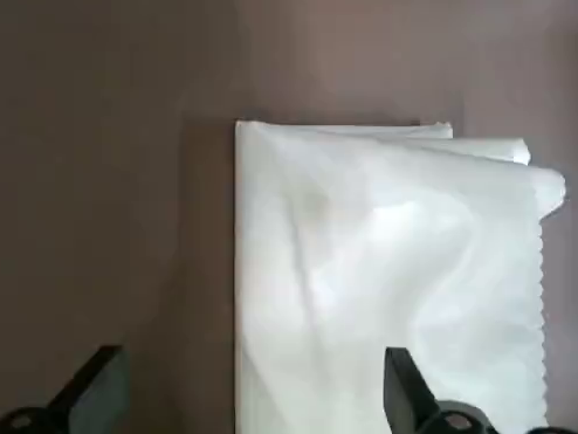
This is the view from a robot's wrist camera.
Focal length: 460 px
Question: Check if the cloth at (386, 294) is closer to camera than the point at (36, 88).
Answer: no

